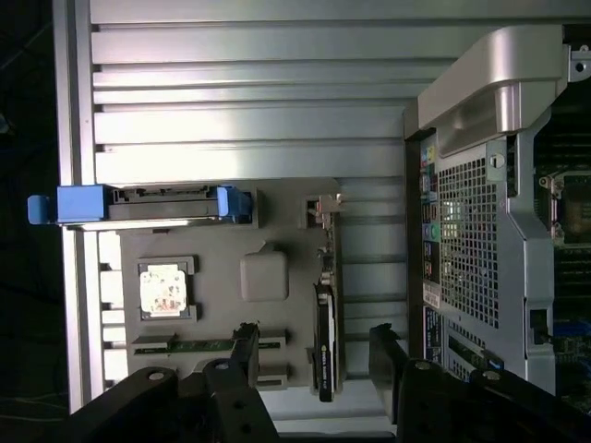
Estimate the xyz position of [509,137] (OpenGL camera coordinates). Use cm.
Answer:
(13.0, 5.4, -21.8)

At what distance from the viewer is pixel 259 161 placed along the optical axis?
1.210 ft

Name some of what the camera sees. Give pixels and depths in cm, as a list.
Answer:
- gpu (325, 322): 29.0 cm

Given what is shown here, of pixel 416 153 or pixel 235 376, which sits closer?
pixel 235 376

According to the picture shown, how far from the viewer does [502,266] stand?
222 millimetres

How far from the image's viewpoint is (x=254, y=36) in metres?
0.365

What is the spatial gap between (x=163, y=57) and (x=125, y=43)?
0.138 ft

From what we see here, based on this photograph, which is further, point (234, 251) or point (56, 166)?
point (56, 166)

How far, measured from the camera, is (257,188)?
0.333 metres

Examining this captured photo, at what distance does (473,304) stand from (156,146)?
0.321 metres

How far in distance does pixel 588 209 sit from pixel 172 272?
1.344ft

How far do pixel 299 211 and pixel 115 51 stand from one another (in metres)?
0.250

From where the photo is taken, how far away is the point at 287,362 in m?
0.369

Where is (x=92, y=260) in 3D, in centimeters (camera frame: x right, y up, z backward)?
(-20.5, -3.5, -36.7)

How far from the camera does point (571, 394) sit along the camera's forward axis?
0.356m

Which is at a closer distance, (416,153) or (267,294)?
(267,294)

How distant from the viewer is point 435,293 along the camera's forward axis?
32.6 cm

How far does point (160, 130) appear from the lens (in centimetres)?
36.7
